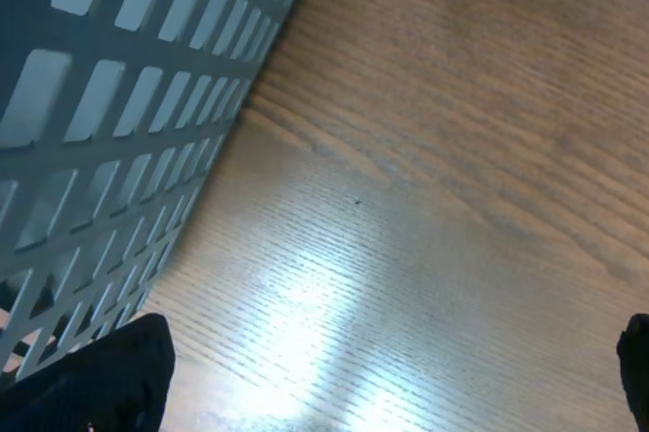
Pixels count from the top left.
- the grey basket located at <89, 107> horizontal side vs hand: left
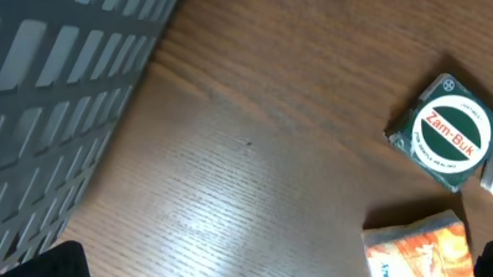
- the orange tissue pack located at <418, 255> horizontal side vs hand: right
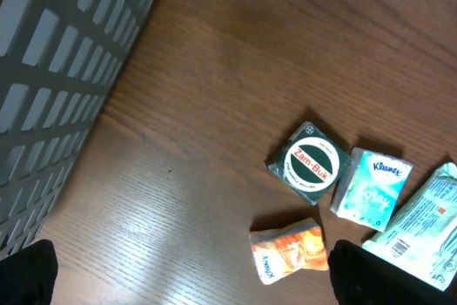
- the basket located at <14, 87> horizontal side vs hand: left
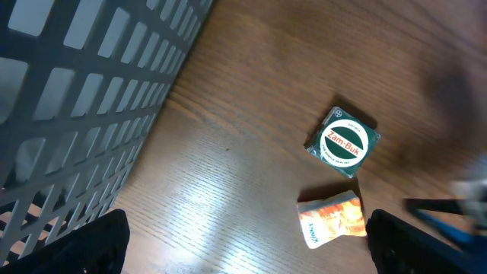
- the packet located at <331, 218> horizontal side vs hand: right
